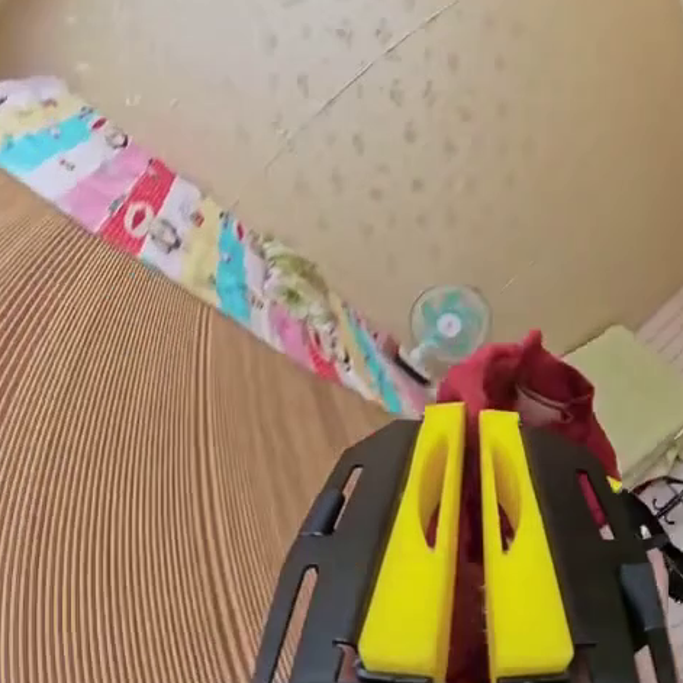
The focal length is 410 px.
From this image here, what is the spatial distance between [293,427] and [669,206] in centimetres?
274.7

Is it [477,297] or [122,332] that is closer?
[122,332]

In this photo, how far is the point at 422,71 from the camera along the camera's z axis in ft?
4.919

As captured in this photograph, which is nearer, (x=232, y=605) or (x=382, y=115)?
(x=232, y=605)

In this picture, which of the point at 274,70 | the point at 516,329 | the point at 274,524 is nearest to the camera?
the point at 274,524

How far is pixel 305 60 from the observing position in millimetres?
1414

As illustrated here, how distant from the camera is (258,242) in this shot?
1679 millimetres

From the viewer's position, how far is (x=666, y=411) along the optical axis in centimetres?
187.8

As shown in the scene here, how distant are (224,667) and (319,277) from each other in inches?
57.10

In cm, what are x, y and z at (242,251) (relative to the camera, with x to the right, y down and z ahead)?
(-36.2, -32.1, 148.7)

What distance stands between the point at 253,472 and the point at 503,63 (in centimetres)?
185.3

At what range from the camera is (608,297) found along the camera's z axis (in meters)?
2.377

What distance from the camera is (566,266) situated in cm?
217.1

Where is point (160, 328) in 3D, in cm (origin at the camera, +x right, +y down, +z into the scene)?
(-35.8, -3.4, 79.4)

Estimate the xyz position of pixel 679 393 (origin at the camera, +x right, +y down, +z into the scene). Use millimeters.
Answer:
(2029, 258, 1883)

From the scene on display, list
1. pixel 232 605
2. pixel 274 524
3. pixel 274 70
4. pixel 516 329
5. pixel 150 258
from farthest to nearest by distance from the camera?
pixel 516 329
pixel 274 70
pixel 150 258
pixel 274 524
pixel 232 605

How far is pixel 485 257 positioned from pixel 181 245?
1.485 meters

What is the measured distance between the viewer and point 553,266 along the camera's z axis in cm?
215.0

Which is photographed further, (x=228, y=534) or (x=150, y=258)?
(x=150, y=258)

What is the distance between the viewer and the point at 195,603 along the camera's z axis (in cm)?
40.0

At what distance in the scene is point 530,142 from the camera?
1735 millimetres

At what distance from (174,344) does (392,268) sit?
1332mm

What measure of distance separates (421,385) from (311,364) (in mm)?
788
